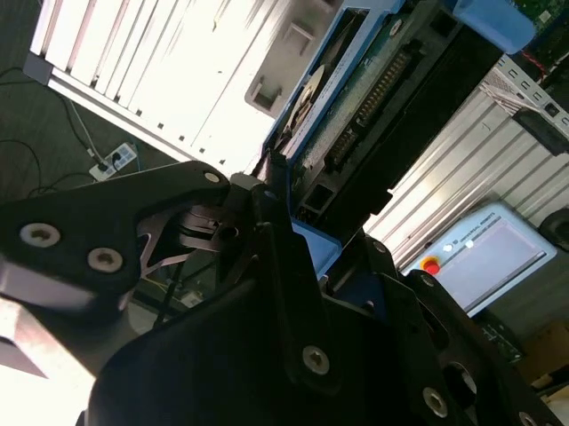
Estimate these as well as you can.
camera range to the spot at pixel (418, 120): 116 millimetres
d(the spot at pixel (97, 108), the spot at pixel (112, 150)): 1009 millimetres
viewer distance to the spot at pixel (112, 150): 1497 millimetres
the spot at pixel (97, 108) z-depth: 583 millimetres
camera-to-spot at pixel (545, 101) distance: 406 millimetres
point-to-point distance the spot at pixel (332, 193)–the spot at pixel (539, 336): 2601 millimetres
